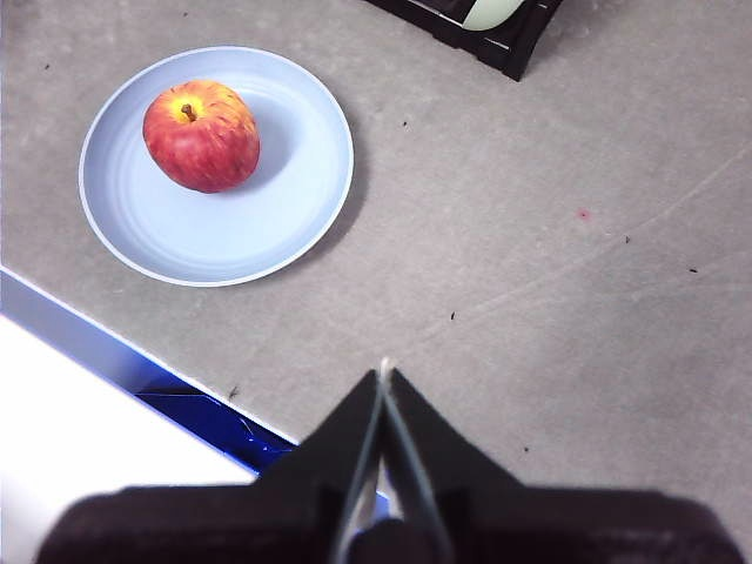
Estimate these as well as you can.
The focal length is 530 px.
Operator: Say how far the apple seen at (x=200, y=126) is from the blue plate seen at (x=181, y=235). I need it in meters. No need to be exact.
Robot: 0.09 meters
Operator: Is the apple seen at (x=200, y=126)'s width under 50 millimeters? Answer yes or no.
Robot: no
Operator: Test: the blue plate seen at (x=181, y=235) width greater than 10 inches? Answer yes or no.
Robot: no
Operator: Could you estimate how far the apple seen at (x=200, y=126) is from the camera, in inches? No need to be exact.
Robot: 13 inches
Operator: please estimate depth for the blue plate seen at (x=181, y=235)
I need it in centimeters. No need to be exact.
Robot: 39 centimeters
